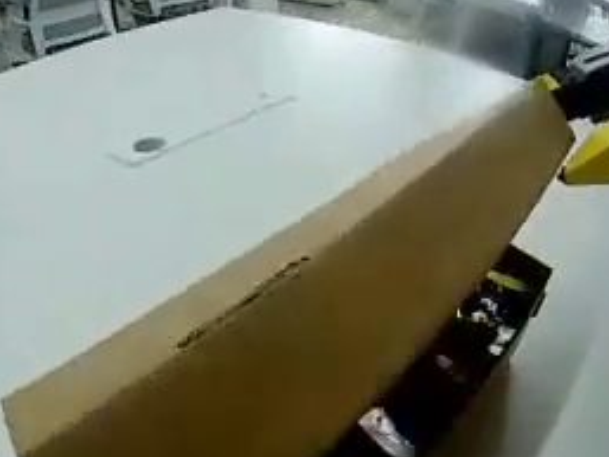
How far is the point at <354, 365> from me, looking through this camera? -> Roughly 124 millimeters from the viewpoint.
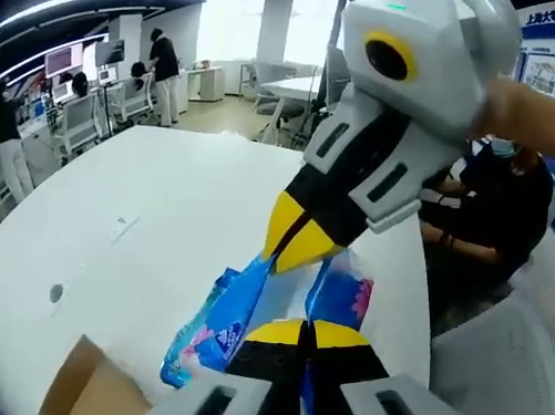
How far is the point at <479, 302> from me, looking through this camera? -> Roughly 612 millimeters from the viewpoint.
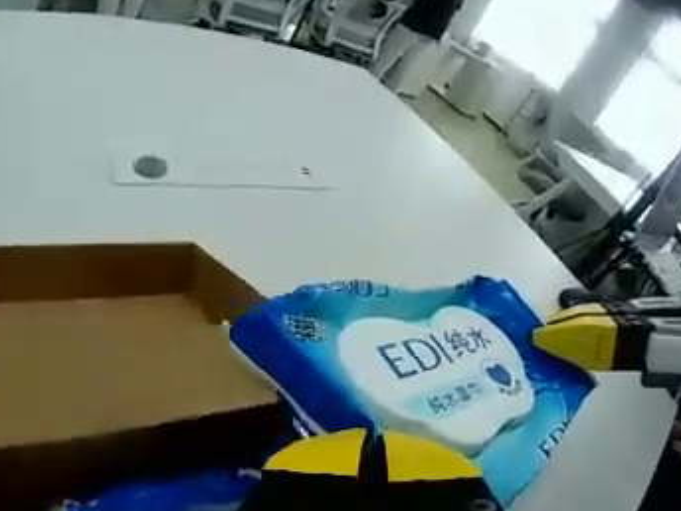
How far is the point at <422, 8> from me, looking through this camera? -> Roughly 2846 millimeters from the viewpoint.
